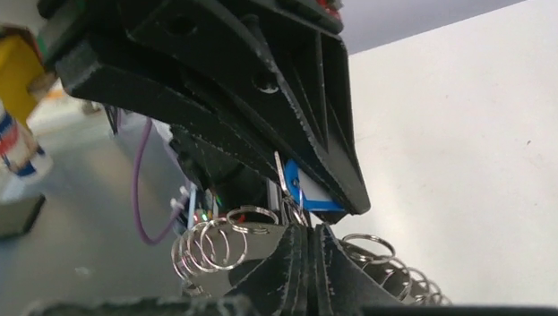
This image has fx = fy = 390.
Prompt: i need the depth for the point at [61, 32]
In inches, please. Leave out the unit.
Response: 4.7

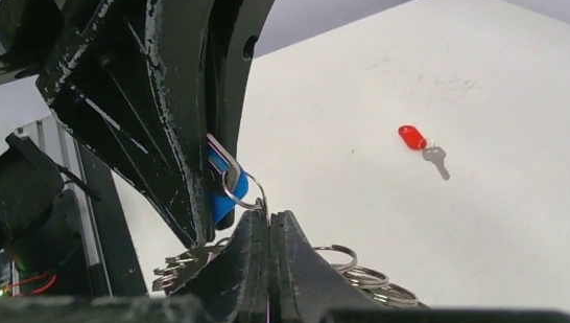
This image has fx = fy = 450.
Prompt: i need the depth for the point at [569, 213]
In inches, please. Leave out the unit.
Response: 17.1

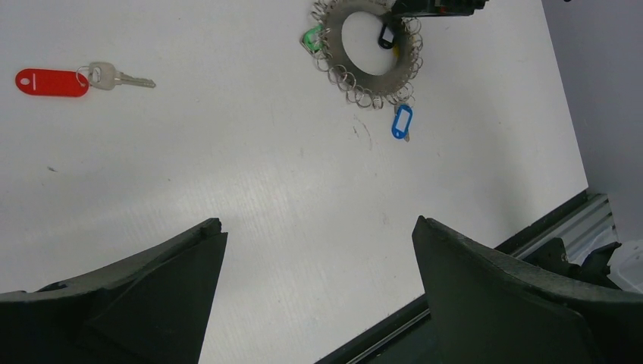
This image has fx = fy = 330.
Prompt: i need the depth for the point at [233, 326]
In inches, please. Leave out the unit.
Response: 12.9

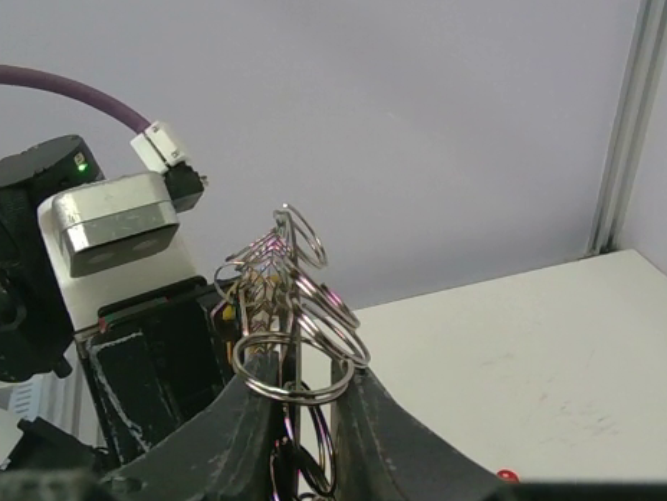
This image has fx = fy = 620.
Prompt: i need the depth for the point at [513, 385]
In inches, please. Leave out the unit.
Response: 27.8

